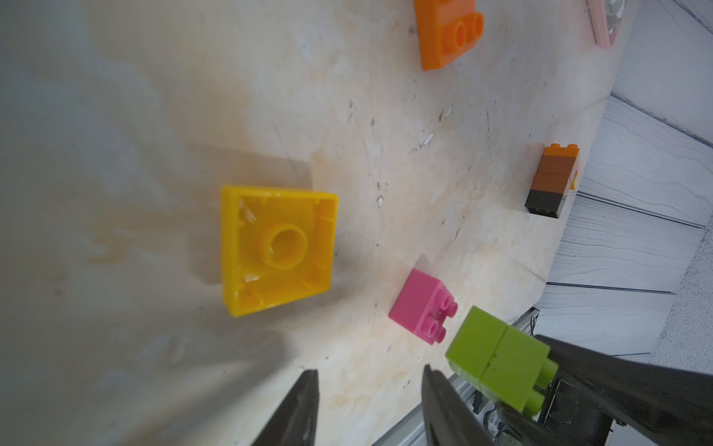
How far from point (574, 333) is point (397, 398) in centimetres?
65.0

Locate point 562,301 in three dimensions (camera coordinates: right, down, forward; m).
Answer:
(0.486, 0.151, 0.617)

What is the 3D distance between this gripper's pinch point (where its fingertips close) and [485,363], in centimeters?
6.3

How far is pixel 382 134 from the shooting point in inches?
4.09

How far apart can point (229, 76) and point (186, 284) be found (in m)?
0.052

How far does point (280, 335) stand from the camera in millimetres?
95

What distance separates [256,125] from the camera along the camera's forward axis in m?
0.070

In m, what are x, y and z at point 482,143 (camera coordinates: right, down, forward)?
(0.081, -0.060, 0.172)

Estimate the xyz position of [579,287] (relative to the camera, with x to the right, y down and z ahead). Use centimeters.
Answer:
(51.0, 11.4, 59.5)

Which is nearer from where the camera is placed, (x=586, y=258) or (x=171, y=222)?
(x=171, y=222)

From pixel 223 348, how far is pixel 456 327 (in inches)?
8.28

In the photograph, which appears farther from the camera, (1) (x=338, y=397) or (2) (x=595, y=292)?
(2) (x=595, y=292)

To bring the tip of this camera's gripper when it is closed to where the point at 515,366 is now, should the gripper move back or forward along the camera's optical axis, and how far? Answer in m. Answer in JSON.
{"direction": "forward", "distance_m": 0.021}

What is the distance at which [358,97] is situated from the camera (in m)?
0.091

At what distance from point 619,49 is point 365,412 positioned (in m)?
0.695

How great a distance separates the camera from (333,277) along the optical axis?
0.106 metres

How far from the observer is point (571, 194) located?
522mm

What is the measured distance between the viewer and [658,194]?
1.678ft

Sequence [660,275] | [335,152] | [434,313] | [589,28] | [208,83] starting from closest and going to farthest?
[208,83]
[335,152]
[434,313]
[589,28]
[660,275]

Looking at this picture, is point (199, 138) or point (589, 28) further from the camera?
point (589, 28)

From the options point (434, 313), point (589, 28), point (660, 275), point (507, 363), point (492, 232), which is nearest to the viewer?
point (507, 363)

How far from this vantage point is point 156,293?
6.3 centimetres

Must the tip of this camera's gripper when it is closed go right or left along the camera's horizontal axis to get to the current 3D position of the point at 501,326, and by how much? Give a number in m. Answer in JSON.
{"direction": "right", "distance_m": 0.069}

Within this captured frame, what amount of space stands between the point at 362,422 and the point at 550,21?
12.22 inches

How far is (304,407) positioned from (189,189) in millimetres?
64

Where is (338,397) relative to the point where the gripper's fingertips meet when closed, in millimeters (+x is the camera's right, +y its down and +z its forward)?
(-14, 29, 37)

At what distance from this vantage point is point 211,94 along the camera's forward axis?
0.061 meters
